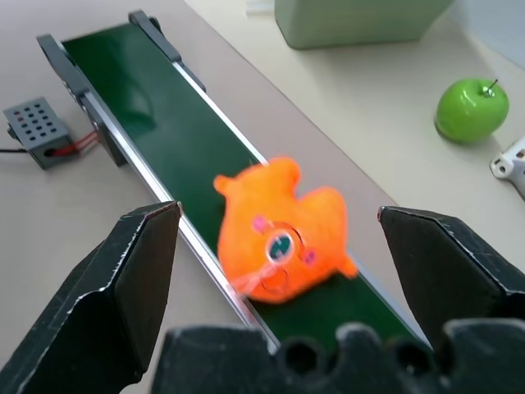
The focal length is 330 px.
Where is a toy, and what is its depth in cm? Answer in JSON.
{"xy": [283, 241], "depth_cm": 19.1}
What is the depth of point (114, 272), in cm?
6.1
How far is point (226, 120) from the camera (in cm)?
29.8
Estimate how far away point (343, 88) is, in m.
0.45
